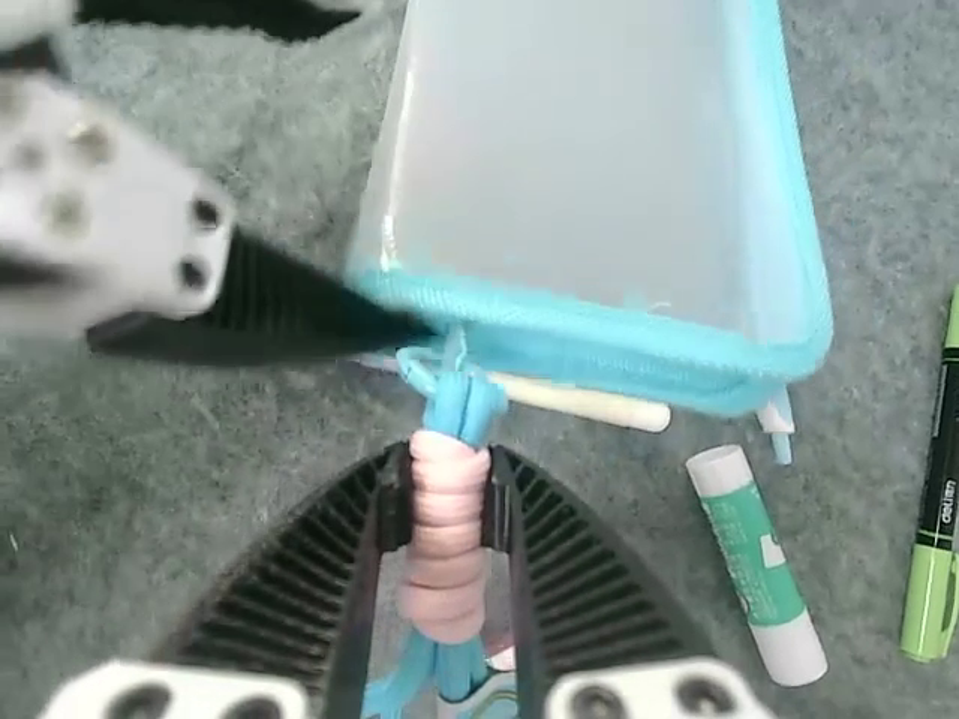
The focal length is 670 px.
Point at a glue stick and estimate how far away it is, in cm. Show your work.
Position in the image: (757, 562)
Opposite edges: (730, 578), (785, 555)
Size in the image = sqrt((785 - 730)**2 + (578 - 555)**2) = 60 px
Physical size ~ 2.0 cm
Depth = focal length * physical size / size in the image = 670 * 2.0 / 60 = 22.3 cm
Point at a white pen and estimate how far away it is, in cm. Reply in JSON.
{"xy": [585, 402], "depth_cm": 23.5}
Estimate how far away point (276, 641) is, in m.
0.083
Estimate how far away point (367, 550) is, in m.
0.105
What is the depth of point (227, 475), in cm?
22.6
